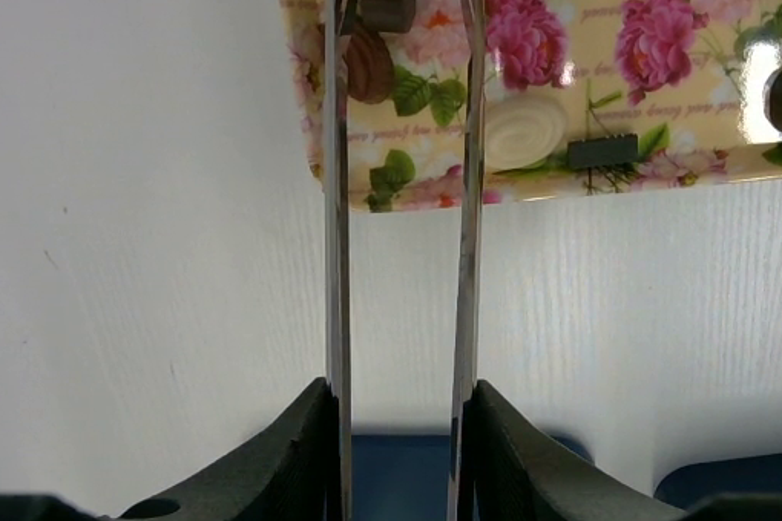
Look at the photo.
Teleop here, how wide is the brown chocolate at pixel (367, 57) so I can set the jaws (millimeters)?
18
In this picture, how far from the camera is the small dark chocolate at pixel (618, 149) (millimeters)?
232
